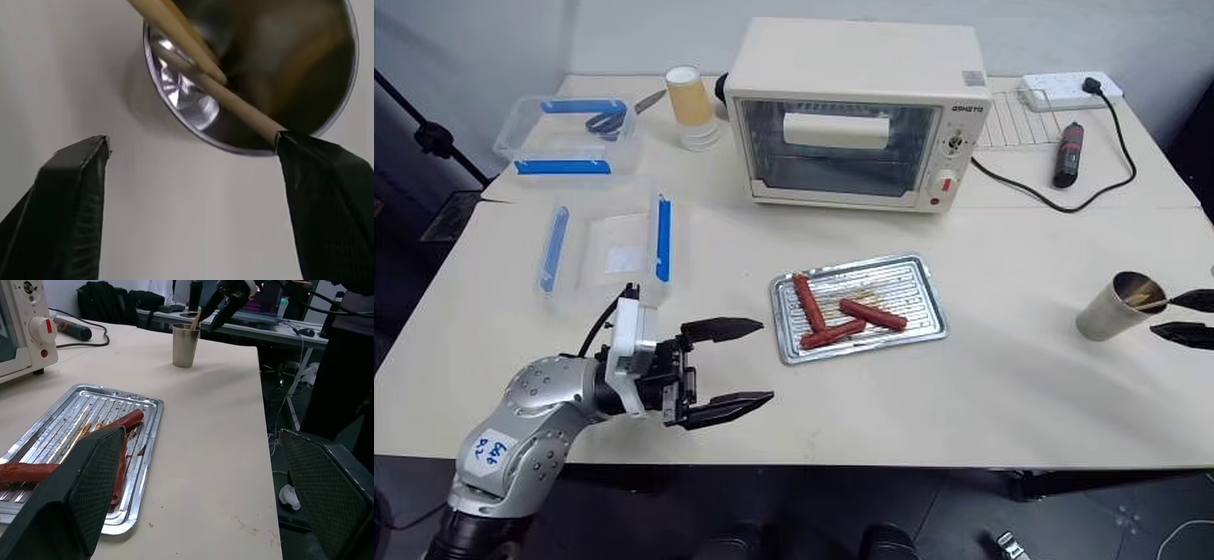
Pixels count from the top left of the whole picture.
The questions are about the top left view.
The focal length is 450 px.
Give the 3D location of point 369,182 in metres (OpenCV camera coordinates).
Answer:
(0.028, 0.007, 0.071)

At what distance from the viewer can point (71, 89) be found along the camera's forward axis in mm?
198

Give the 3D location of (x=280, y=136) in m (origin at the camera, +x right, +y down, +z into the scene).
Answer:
(0.023, -0.001, 0.110)

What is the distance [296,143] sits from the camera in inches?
3.64

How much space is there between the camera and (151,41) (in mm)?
133

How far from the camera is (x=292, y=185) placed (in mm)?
96

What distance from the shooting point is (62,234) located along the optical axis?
65 mm

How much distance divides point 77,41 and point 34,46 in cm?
1.9

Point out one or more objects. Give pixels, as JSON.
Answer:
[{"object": "cup", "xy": [256, 43]}]

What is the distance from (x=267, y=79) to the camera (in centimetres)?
18.0

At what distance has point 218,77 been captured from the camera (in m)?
0.149

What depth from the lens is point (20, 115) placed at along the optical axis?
0.192 meters

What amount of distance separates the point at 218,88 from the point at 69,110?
7.9 centimetres
